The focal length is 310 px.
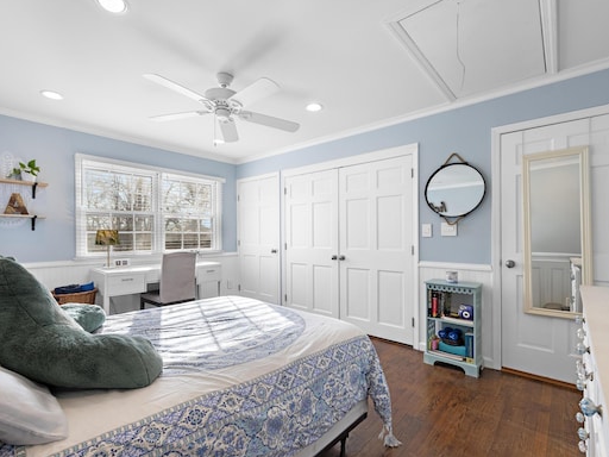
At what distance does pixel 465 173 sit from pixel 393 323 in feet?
5.62

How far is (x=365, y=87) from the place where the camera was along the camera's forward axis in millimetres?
2721

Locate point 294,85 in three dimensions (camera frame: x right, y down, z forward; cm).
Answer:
(-9, -118, 261)

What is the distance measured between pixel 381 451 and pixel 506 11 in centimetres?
258

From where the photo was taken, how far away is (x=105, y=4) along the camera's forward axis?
1.65m

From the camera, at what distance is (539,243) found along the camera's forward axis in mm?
2687

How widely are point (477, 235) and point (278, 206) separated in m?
2.56

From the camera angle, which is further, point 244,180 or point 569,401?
point 244,180

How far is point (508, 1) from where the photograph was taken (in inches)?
70.7

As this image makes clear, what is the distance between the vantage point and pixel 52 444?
74 cm

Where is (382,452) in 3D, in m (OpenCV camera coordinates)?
(0.43, 1.25, 1.73)

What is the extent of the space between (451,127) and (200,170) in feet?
11.0

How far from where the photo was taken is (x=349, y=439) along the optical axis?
1847 mm

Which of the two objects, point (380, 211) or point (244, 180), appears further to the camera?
point (244, 180)

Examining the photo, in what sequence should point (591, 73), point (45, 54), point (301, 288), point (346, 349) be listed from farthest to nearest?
point (301, 288) → point (591, 73) → point (45, 54) → point (346, 349)

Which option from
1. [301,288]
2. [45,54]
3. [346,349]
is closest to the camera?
[346,349]

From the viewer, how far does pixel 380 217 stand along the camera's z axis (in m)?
3.59

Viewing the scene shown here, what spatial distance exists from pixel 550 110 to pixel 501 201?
2.55 ft

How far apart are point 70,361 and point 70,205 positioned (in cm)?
317

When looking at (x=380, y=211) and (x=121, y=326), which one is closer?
(x=121, y=326)

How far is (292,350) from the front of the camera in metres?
1.46

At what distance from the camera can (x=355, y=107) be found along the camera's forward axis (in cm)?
314

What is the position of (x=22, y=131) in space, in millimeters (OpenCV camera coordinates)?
(-2894, -990, 3013)
